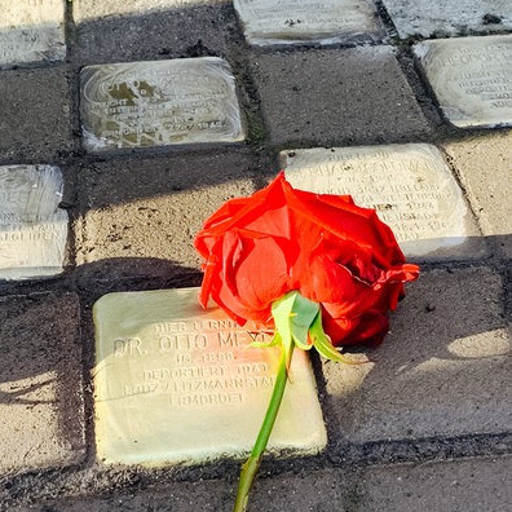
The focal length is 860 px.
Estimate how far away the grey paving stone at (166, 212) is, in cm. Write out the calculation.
Endpoints: (78, 186), (257, 186)
Real size ~ 9.8 cm
Size in pixels = 257 - 78 = 179 px
Distance = focal length * real size / size in pixels = 860 * 9.8 / 179 = 47.1 cm
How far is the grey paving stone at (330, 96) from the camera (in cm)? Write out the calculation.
Endpoints: (260, 102), (413, 92)
Real size ~ 9.8 cm
Size in pixels = sqrt((413 - 260)**2 + (102 - 92)**2) = 153 px
Distance = focal length * real size / size in pixels = 860 * 9.8 / 153 = 55.1 cm
